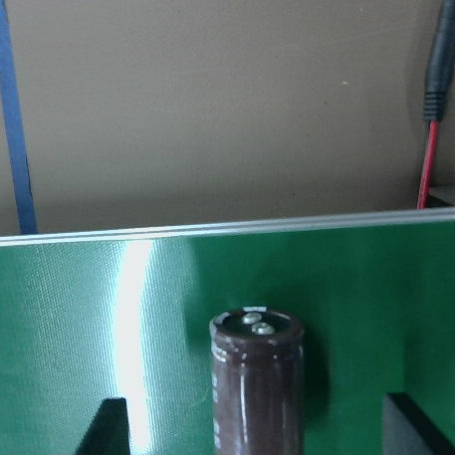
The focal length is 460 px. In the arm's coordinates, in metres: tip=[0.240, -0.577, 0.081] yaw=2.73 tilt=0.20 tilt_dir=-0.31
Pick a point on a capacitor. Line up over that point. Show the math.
Capacitor: at (258, 398)
Spot straight below the gripper: (253, 408)
Error right in the image ≈ 0.003 m
Error up in the image ≈ 0.009 m
Image right, in the arm's axes = (cos(yaw), sin(yaw)) = (cos(2.73), sin(2.73)) = (-0.916, 0.400)
Image up, in the arm's axes = (-sin(yaw), cos(yaw)) = (-0.400, -0.916)
Move = error right × image right + error up × image up = 0.003 × (-0.916, 0.400) + 0.009 × (-0.400, -0.916) = (-0.006, -0.007) m
Target = tip + move = (0.240, -0.577) + (-0.006, -0.007) = (0.234, -0.584) m
Distance to move = √((-0.006)² + (-0.007)²) = 0.009 m
Lined up to begin with (within 0.02 m)? 0.009 < 0.02, so yes
